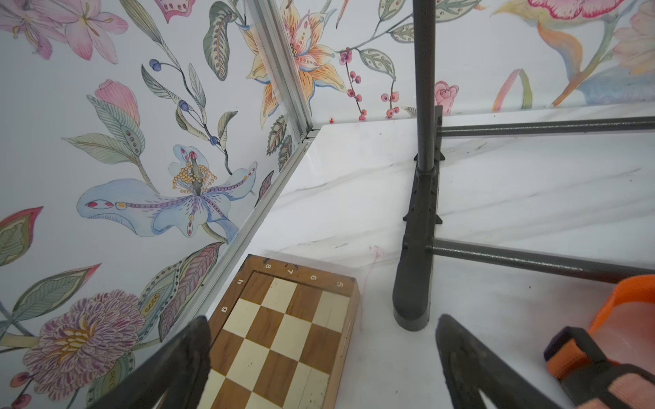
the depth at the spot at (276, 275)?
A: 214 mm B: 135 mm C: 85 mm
A
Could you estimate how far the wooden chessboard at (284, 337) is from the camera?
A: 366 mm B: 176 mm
B
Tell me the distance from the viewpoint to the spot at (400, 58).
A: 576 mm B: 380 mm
B
